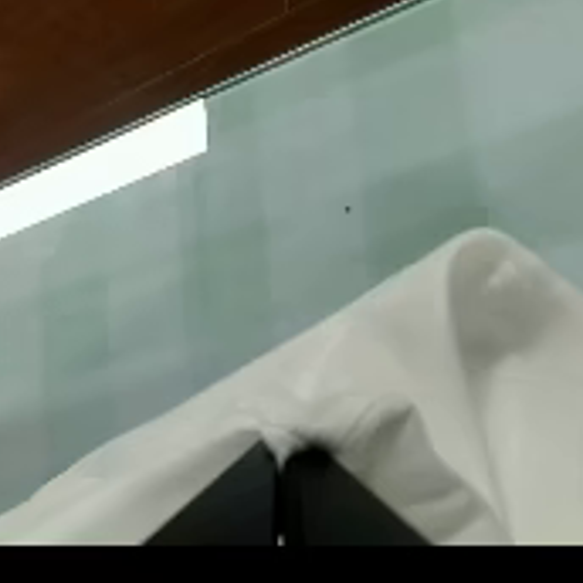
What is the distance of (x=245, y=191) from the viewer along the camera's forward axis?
0.973 feet

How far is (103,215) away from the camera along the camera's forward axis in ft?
1.094

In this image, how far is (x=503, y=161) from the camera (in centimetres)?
24.9

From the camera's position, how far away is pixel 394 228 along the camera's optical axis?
0.263 m

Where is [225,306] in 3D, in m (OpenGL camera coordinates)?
(-0.025, -0.006, -0.293)

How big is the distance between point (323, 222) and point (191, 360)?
0.074 m

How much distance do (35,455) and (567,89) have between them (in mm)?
253

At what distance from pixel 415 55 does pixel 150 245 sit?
127 mm

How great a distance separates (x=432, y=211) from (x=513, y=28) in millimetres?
64

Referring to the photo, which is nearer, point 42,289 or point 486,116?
point 486,116

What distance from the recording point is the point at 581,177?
236 mm

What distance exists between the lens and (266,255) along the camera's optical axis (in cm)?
28.7

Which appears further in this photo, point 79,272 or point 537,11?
point 79,272

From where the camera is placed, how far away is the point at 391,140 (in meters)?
0.270

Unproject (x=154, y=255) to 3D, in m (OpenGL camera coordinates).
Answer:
(-0.056, 0.014, -0.315)

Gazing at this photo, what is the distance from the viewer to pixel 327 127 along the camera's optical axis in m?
0.284

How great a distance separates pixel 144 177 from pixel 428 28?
129mm

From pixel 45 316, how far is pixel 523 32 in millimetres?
225

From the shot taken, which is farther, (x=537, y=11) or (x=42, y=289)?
(x=42, y=289)

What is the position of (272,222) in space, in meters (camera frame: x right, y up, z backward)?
(-0.007, 0.026, -0.288)

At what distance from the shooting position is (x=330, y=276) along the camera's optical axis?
272 mm
